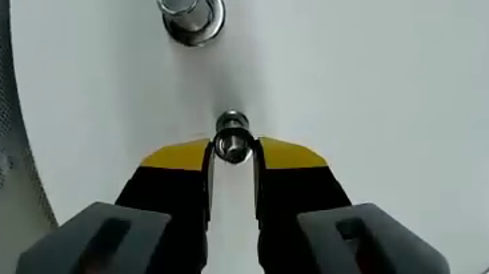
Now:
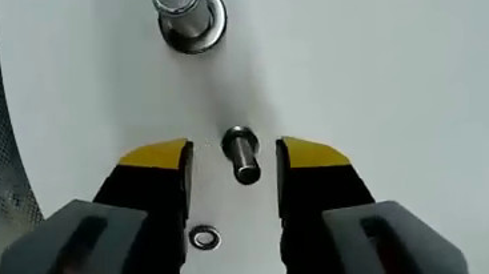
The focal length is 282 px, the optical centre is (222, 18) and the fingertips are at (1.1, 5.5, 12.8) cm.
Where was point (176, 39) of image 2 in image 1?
[178, 31]
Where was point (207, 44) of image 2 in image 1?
[206, 37]
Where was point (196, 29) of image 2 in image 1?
[197, 24]
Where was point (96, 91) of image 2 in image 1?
[102, 75]
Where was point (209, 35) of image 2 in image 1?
[209, 28]
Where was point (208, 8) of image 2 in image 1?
[208, 4]
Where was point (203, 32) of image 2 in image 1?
[203, 26]
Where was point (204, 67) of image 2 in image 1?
[203, 58]
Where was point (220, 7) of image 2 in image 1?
[219, 3]
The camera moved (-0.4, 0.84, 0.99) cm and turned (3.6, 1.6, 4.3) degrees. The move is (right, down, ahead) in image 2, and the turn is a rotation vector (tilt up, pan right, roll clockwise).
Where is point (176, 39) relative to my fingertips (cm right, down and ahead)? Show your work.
In image 1: (178, 31)
Lens distortion: small
Corrected for the turn = (178, 31) rotated by (-3.6, -1.6, -4.3) degrees = (171, 53)
Shift in y = 53 - 39 = 14 px
Pixels from centre = 53 - 18 = 35 px
Depth = (focal length * move down - pixels from centre * move ahead) / shift = (282 * 0.84 - 35 * 0.99) / 14 = (236.88 - 34.65) / 14 = 202.23 / 14 = 14.4 cm
Right of the camera = (x - centre x) * depth / focal length = (176 - 222) * 14.4 / 282 = -2.3 cm
Down from the camera = (y - centre y) * depth / focal length = (39 - 18) * 14.4 / 282 = 1.1 cm
Offset = (right, down, depth) - fingertips = (-2.3, 1.1, 14.4) - (1.1, 5.5, 12.8) = (-3.4, -4.4, 1.6) cm
Is that point where the fingertips would close? no
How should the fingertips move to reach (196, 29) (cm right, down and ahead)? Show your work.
In image 1: (197, 24)
Lens distortion: small
Corrected for the turn = (197, 24) rotated by (-3.6, -1.6, -4.3) degrees = (190, 44)
Shift in y = 44 - 29 = 15 px
Pixels from centre = 44 - 18 = 26 px
Depth = (focal length * move down - pixels from centre * move ahead) / shift = (282 * 0.84 - 26 * 0.99) / 15 = (236.88 - 25.74) / 15 = 211.14 / 15 = 14.1 cm
Right of the camera = (x - centre x) * depth / focal length = (196 - 222) * 14.1 / 282 = -1.3 cm
Down from the camera = (y - centre y) * depth / focal length = (29 - 18) * 14.1 / 282 = 0.5 cm
Offset = (right, down, depth) - fingertips = (-1.3, 0.5, 14.1) - (1.1, 5.5, 12.8) = (-2.4, -5.0, 1.3) cm
Is that point where the fingertips would close? no
